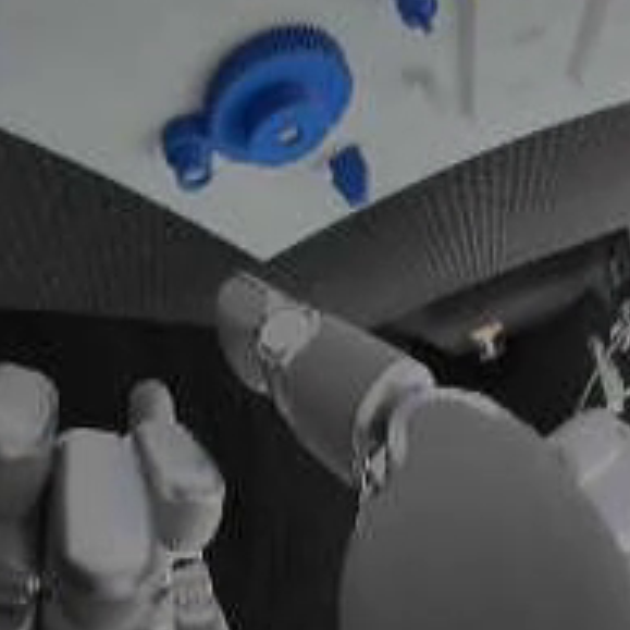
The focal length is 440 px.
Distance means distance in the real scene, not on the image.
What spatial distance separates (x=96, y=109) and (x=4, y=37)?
4.6 centimetres

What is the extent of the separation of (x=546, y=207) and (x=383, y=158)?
275mm

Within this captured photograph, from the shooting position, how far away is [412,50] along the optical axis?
187 millimetres

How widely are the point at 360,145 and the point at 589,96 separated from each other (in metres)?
0.151

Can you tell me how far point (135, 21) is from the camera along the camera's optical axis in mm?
128

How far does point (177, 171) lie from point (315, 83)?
0.060 meters

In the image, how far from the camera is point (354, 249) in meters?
0.412

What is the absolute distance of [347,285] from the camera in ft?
1.662

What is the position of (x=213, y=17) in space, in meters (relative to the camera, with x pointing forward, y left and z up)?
(0.140, 0.031, 0.082)

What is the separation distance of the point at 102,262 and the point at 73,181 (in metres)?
0.083

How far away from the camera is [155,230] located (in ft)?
0.827

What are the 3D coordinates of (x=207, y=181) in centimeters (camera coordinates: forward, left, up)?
(18.1, 4.3, 4.6)

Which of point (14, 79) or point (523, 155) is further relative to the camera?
point (523, 155)

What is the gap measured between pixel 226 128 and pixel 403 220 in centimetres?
23.3

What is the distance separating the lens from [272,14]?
148 mm

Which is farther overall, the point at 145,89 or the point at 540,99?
the point at 540,99

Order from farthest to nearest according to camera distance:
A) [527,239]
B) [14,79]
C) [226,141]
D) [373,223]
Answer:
[527,239]
[373,223]
[226,141]
[14,79]

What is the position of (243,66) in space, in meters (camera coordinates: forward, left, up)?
(0.153, 0.023, 0.072)

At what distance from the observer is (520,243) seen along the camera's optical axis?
1.810 ft

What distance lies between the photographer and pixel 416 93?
21.6 centimetres

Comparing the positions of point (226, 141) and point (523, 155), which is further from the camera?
point (523, 155)

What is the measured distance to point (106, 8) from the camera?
11.8cm

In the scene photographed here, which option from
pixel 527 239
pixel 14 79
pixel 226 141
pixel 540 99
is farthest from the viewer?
pixel 527 239
